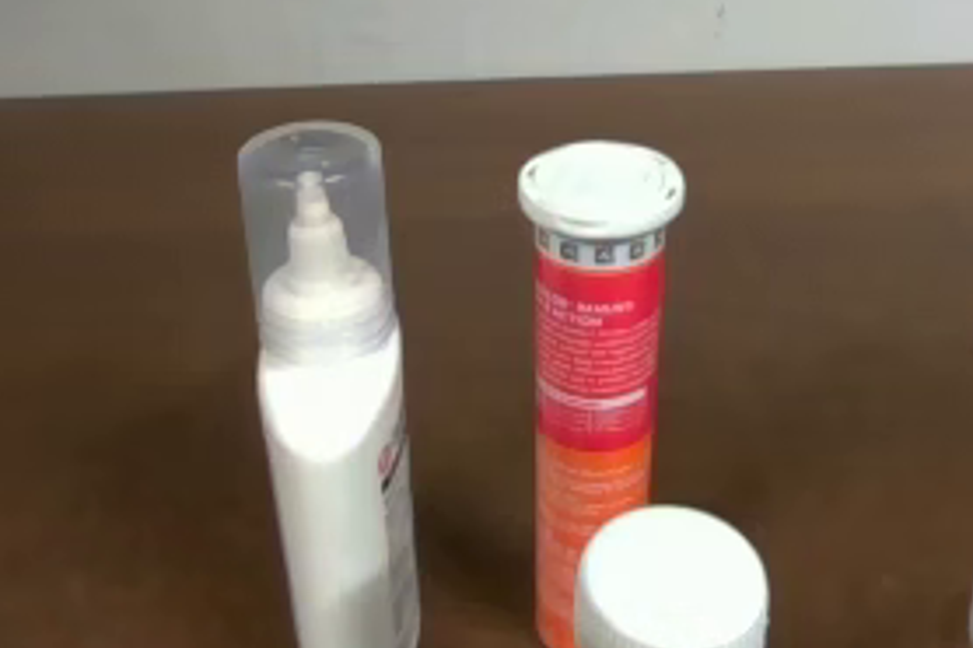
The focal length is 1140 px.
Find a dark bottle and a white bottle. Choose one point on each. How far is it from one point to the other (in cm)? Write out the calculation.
Dark bottle: at (673, 590), depth ≈ 17.5 cm
White bottle: at (330, 366), depth ≈ 24.3 cm
Difference across the image ≈ 6.8 cm
Depth difference = 24.3 − 17.5 = 6.8 cm
Straight-line distance = √(difference across the image² + depth difference²) = √(6.8² + 6.8²) = 9.6 cm
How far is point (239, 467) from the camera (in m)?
0.366
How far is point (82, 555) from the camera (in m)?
0.335
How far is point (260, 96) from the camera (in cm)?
62.0
